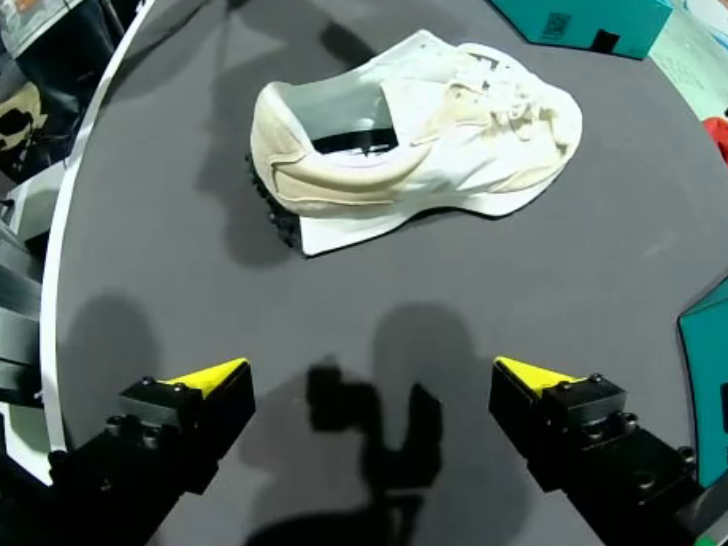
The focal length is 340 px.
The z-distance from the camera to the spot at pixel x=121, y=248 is 26 centimetres.
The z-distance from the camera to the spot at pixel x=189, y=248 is 26 centimetres.
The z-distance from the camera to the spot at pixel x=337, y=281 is 25 centimetres.
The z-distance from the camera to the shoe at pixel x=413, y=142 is 18 centimetres.
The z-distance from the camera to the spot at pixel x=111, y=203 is 27 centimetres.
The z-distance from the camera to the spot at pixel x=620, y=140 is 29 centimetres.
